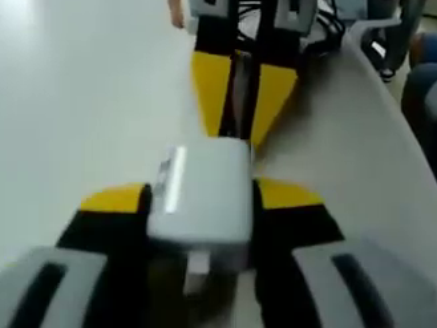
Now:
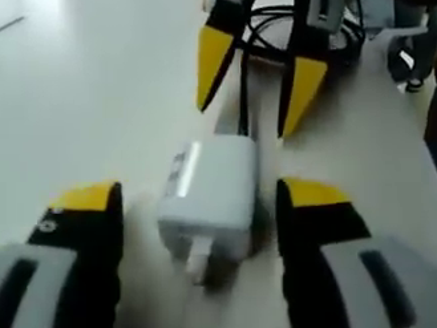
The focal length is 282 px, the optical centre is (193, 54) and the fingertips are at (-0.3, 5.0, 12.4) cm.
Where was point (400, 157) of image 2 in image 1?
[386, 151]
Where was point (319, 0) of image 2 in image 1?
out of view
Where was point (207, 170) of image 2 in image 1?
[197, 180]
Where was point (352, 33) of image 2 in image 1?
[330, 24]
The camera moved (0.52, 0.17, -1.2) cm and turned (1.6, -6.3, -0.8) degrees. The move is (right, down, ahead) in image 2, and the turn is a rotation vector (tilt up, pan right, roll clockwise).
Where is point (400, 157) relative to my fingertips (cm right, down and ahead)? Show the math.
In image 1: (386, 151)
Lens distortion: too large to triangulate
Estimated depth ≈ 13.0 cm
Right of the camera ≈ 12.8 cm
Down from the camera ≈ 6.4 cm
From the fingertips = (right, down, depth) - fingertips = (12.8, 6.4, 13.0) - (-0.3, 5.0, 12.4) = (13.1, 1.4, 0.6) cm
Between the fingers? no
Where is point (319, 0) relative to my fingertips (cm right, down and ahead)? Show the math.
In image 1: out of view, so can't triangulate
Estimated depth ≈ 17.2 cm
Right of the camera ≈ 8.4 cm
Down from the camera ≈ -3.6 cm
From the fingertips = (right, down, depth) - fingertips = (8.4, -3.6, 17.2) - (-0.3, 5.0, 12.4) = (8.7, -8.6, 4.8) cm
Between the fingers? no
